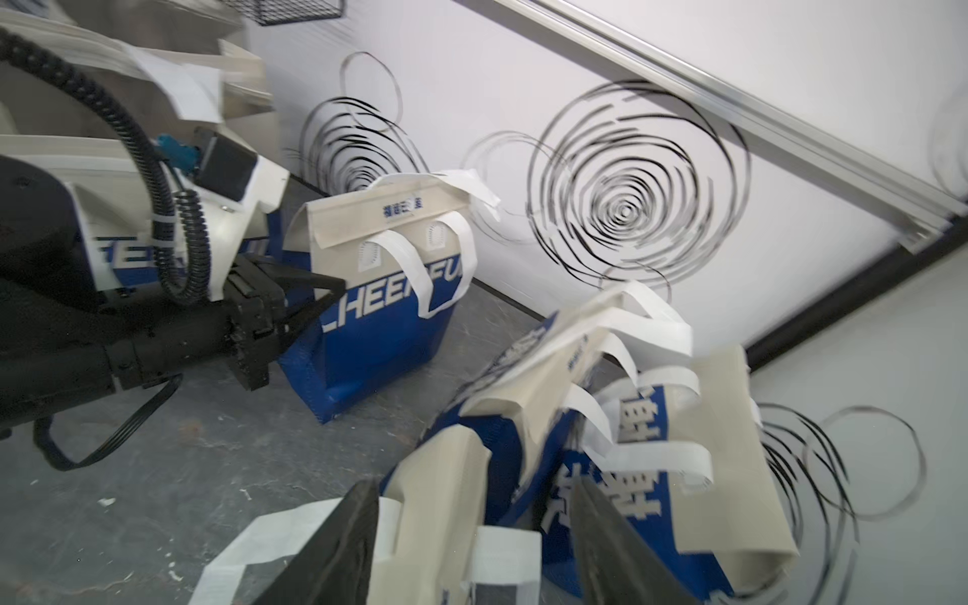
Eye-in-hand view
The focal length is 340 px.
* **the white handle at column 388, row 238 sideways distance from gripper:** 7.9 centimeters left
* **TCP to the white handle at column 388, row 238 along tool axis:** 23.2 centimeters
